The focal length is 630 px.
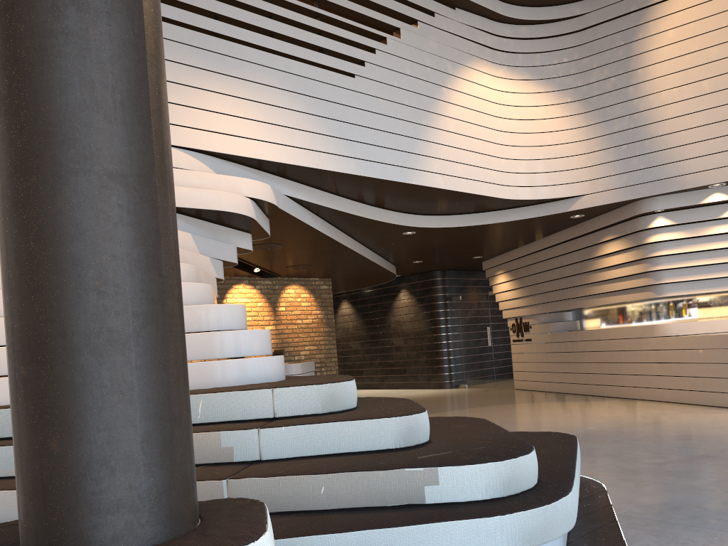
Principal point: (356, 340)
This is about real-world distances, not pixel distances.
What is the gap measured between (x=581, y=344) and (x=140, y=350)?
10050mm

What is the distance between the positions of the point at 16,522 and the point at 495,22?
28.0 feet

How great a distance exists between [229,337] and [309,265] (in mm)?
6713

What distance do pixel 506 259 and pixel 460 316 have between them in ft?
7.54

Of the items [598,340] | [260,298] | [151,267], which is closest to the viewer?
[151,267]

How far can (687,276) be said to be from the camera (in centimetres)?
831

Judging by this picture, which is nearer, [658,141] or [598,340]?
[658,141]

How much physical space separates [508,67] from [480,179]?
1728mm

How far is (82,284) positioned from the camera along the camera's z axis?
1251 mm

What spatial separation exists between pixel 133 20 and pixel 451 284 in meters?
13.3

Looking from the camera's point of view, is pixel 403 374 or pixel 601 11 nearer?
pixel 601 11

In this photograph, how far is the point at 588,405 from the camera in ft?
29.5

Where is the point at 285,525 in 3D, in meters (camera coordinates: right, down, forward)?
(-0.30, 0.77, 2.60)

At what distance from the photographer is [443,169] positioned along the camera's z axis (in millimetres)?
7440

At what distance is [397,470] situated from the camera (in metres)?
2.73

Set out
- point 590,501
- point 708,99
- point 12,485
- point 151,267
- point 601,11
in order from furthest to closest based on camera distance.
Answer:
point 601,11
point 708,99
point 590,501
point 12,485
point 151,267

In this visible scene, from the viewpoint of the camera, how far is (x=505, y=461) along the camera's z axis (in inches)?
108

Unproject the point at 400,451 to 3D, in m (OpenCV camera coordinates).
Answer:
(0.22, 0.55, 3.14)

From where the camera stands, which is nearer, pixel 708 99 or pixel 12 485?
pixel 12 485

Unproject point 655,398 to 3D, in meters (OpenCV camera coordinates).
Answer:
(4.22, 0.82, 8.87)

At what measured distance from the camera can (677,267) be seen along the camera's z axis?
8289 mm

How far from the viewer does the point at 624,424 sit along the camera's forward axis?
697 centimetres

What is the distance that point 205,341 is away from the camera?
12.7 ft
